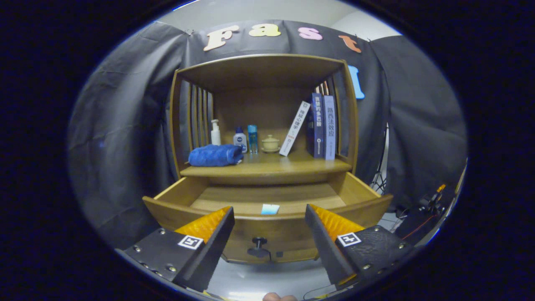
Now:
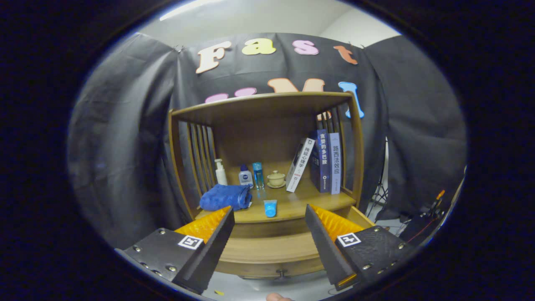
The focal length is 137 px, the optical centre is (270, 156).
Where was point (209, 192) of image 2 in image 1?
[200, 147]
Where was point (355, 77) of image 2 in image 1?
[357, 63]
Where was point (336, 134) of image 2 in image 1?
[330, 97]
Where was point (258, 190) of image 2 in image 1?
[252, 153]
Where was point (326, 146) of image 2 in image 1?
[320, 108]
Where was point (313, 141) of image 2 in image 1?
[309, 105]
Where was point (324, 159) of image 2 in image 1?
[319, 121]
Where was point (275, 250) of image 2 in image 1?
[258, 212]
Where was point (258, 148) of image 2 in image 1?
[255, 115]
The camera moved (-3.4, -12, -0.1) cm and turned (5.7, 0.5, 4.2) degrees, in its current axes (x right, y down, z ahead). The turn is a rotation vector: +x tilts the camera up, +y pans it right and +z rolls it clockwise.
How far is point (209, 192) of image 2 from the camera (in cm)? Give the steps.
Match in image 1: (200, 147)
Lens distortion: too large to triangulate
Depth ≈ 45.6 cm
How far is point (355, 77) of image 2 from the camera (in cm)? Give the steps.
Match in image 1: (357, 63)
Lens distortion: too large to triangulate
Depth ≈ 68.6 cm
